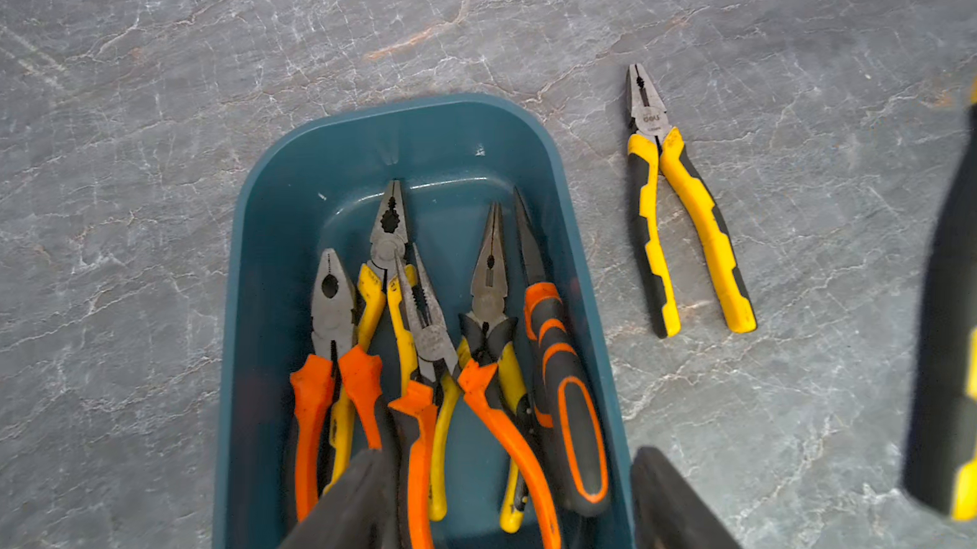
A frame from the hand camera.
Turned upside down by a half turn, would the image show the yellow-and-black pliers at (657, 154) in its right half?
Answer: no
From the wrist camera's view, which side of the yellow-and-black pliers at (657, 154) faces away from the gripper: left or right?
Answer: right
